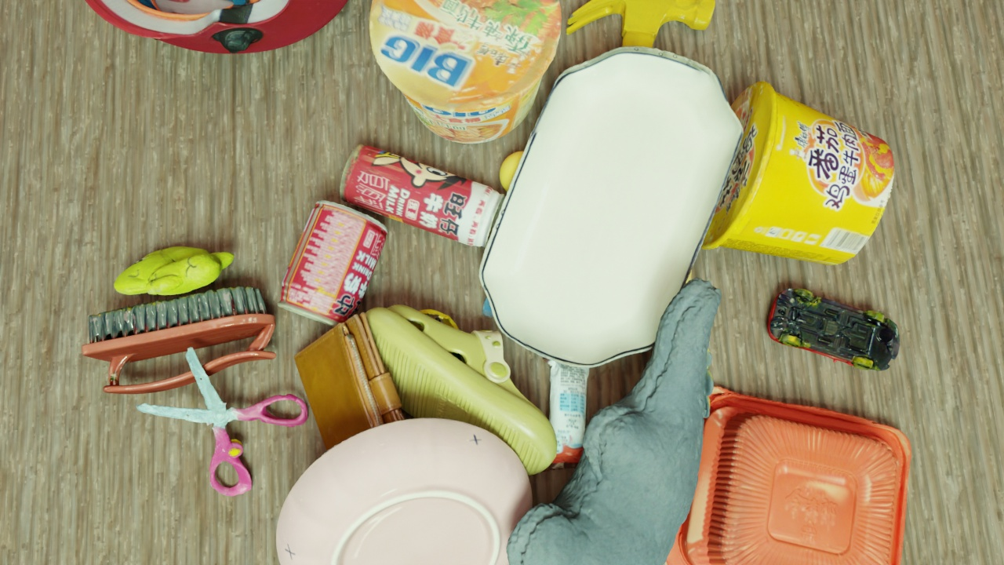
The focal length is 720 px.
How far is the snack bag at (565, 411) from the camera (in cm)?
60.1
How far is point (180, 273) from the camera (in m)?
0.586
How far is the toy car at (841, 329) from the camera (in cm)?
60.6
